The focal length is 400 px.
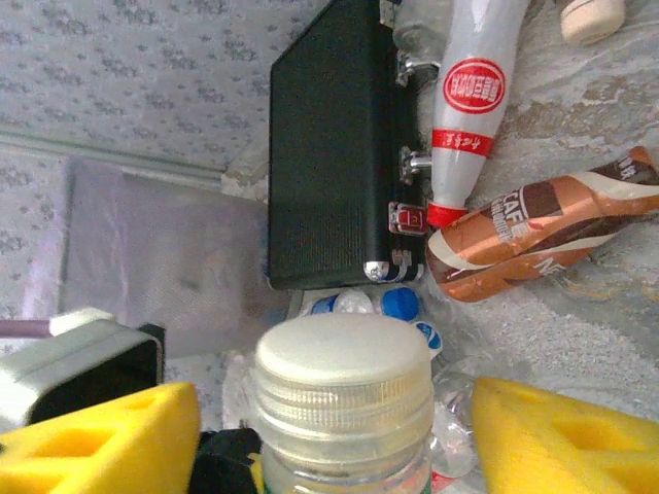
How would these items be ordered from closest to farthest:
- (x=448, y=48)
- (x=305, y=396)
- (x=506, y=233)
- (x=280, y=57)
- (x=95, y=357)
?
(x=305, y=396)
(x=95, y=357)
(x=506, y=233)
(x=448, y=48)
(x=280, y=57)

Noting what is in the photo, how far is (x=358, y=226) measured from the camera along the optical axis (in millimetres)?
352

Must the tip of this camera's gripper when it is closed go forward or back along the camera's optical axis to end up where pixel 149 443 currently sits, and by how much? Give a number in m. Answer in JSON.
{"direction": "back", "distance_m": 0.022}

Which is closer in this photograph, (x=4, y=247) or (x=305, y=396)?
(x=305, y=396)

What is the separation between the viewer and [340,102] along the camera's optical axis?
38.9 centimetres

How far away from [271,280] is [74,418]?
0.405 m

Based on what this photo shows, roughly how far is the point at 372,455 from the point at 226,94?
645mm

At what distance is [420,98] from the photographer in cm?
38.7

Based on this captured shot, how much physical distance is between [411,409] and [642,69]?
0.273 metres

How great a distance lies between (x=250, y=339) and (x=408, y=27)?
41.6 centimetres

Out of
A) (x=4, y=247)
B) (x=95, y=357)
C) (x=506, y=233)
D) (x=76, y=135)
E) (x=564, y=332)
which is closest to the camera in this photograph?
(x=95, y=357)

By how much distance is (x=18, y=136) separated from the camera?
0.685 metres

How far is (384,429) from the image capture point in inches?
2.87

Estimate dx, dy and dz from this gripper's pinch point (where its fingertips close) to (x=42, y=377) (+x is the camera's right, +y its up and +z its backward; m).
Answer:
(-0.074, 0.003, -0.007)

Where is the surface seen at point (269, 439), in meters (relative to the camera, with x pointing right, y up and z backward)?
(-0.012, -0.038, -0.078)

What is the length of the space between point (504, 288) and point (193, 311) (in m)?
0.338

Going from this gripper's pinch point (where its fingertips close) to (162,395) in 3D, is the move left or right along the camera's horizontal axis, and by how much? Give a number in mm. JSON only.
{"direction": "left", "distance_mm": 36}

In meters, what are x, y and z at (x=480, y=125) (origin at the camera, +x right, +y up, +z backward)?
(0.109, 0.089, -0.292)

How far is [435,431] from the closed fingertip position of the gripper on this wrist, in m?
0.217

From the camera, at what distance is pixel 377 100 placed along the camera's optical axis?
0.355 metres

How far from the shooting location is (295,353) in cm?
8.0

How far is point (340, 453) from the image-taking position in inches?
2.82

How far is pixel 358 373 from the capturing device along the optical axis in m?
0.072

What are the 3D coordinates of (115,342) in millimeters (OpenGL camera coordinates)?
(-65, -29, -120)

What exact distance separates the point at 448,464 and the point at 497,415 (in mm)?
233
